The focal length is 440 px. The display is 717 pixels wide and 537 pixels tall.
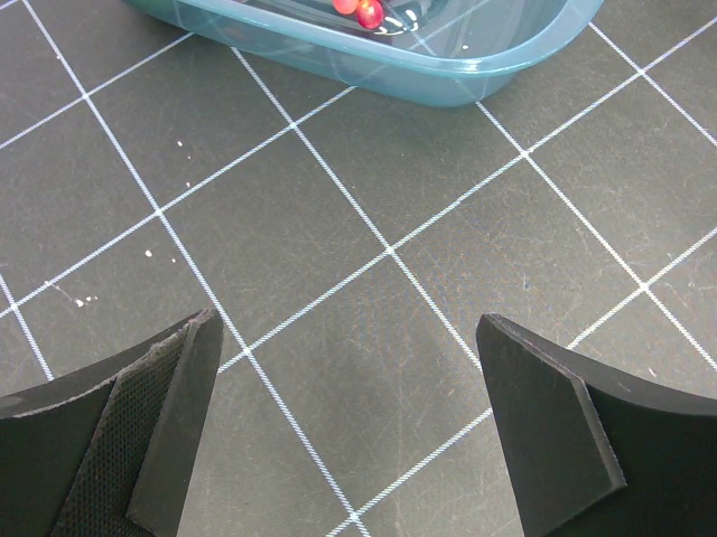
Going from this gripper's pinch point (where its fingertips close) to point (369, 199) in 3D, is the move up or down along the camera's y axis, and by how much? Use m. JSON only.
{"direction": "up", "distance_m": 0.063}

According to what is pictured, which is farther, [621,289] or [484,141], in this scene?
[484,141]

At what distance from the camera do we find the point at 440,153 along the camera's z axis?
286 mm

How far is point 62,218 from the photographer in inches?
11.13

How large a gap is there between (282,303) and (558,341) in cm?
16.3

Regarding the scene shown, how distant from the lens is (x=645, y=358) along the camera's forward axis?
24.9 cm

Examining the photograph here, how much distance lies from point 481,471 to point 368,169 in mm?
191

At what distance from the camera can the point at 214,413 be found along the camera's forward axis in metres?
0.25

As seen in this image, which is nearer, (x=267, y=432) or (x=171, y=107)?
(x=267, y=432)

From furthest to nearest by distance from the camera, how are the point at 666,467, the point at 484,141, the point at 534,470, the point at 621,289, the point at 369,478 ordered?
the point at 484,141, the point at 621,289, the point at 369,478, the point at 534,470, the point at 666,467

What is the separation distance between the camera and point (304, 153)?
0.29 m

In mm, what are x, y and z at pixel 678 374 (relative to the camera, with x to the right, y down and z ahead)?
(181, 59, 247)

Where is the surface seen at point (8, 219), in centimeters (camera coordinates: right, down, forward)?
(-22.9, -3.3, 28.4)

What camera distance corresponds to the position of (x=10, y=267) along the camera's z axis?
0.28 metres

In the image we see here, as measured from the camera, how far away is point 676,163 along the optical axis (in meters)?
0.28

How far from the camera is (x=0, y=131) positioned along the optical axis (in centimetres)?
30.1

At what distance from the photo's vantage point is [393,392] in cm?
24.9

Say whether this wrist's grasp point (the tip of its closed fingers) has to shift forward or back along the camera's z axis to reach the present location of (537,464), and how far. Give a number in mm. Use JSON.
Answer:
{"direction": "back", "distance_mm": 46}

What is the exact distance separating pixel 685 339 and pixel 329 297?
0.681ft

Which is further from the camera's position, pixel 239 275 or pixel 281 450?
pixel 239 275

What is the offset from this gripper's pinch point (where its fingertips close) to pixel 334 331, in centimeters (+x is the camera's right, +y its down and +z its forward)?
(-1.1, 1.7, 11.0)

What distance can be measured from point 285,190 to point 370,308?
94 millimetres

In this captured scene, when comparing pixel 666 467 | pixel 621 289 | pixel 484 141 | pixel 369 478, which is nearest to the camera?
pixel 666 467

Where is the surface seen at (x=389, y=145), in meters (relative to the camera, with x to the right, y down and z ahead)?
(0.019, -0.082, 0.288)

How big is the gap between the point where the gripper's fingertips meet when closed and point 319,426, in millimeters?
120

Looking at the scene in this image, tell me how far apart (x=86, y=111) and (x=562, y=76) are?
32.9cm

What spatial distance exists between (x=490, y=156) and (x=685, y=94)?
140 mm
